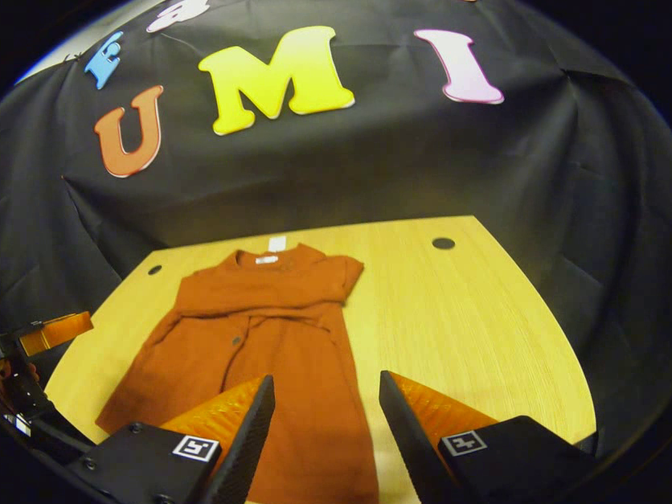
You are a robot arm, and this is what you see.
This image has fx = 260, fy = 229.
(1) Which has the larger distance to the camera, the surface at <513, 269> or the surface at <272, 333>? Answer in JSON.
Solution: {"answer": "surface at <513, 269>"}
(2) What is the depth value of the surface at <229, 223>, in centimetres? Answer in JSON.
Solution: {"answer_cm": 73.0}
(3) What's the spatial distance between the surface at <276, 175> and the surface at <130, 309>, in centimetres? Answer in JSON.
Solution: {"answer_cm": 56.7}
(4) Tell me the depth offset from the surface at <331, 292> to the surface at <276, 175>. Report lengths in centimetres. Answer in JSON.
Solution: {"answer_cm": 19.4}
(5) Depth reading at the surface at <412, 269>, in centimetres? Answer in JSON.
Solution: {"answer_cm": 51.6}
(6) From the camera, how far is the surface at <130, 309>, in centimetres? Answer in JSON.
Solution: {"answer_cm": 50.8}
